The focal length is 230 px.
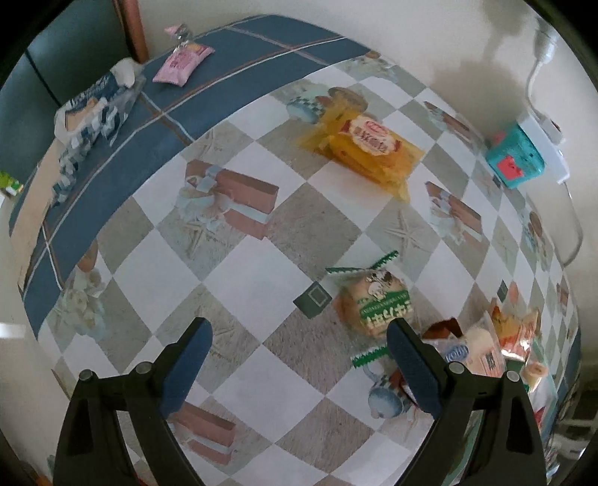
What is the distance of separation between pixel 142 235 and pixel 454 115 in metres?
0.460

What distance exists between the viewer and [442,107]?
25.9 cm

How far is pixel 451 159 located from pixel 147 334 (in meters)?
0.384

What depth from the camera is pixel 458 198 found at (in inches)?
8.53

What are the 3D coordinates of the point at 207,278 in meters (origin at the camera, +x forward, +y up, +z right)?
(0.168, -0.017, -0.070)

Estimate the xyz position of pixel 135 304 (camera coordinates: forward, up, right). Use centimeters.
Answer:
(15.5, -3.9, -13.7)

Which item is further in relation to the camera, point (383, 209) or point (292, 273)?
point (383, 209)

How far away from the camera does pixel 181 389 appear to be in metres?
0.070

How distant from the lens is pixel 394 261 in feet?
0.620

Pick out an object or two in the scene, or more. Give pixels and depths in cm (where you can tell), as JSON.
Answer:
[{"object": "green-and-white bun packet", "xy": [378, 305], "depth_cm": 15.7}, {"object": "yellow snack bag", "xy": [368, 150], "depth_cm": 16.7}, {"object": "blue-and-white bag", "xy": [92, 116]}, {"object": "pink packet", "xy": [181, 64]}]

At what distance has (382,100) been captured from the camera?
0.781 ft

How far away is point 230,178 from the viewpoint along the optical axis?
18.8 centimetres

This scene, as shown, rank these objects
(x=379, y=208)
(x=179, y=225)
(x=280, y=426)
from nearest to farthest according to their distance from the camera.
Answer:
1. (x=280, y=426)
2. (x=179, y=225)
3. (x=379, y=208)

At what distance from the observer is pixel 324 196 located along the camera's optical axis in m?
0.194

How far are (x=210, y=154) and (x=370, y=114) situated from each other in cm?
18.7

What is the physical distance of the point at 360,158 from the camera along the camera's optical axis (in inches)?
6.95

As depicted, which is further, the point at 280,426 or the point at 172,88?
the point at 172,88
